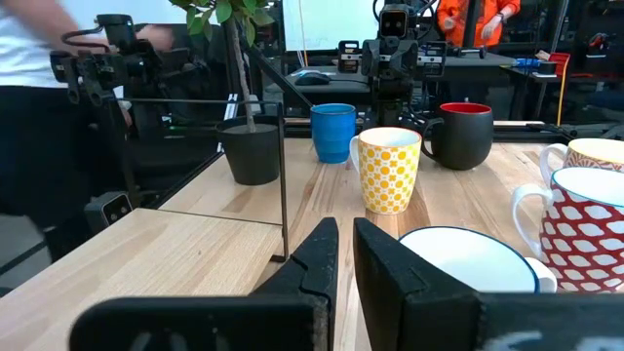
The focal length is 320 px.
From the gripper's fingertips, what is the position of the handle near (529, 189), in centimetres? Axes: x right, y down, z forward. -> [19.8, -0.5, 20.3]
